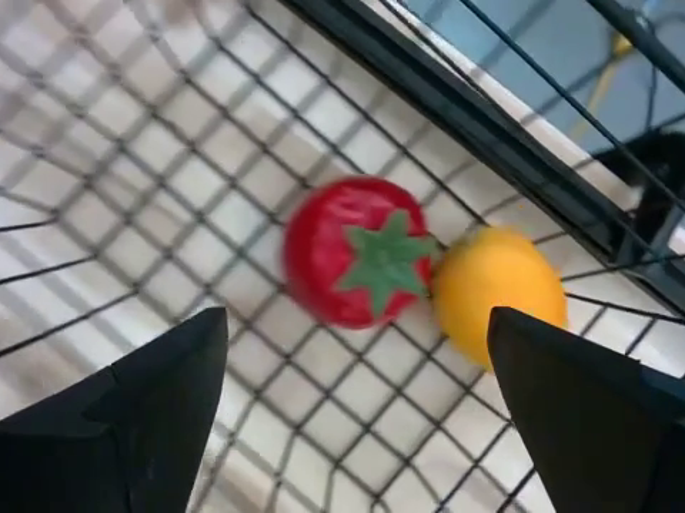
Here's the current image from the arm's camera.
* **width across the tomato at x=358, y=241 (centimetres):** 6
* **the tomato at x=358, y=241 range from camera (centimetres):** 19
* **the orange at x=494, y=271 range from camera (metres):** 0.20
